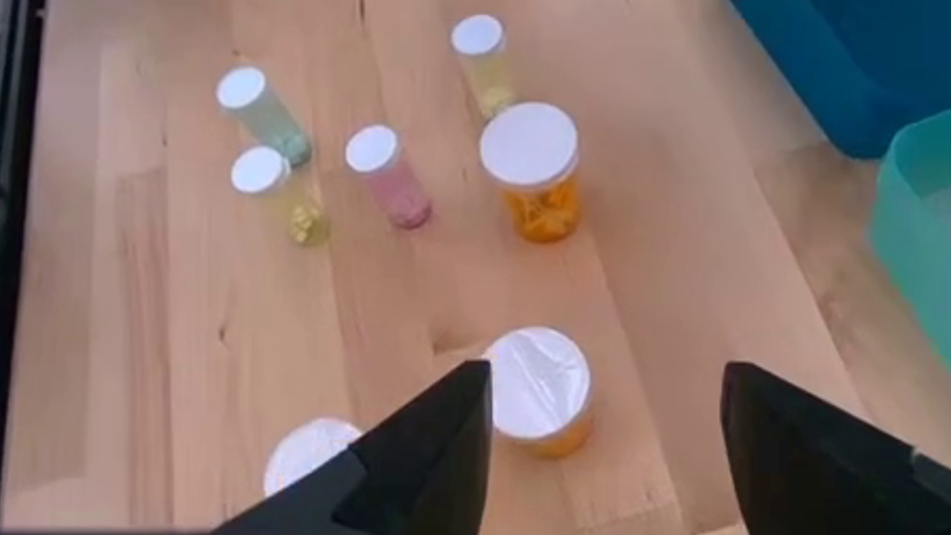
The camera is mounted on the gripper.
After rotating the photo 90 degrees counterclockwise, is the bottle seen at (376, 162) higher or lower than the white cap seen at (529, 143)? Lower
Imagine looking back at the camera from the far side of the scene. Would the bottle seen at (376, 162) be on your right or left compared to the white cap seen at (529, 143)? Right
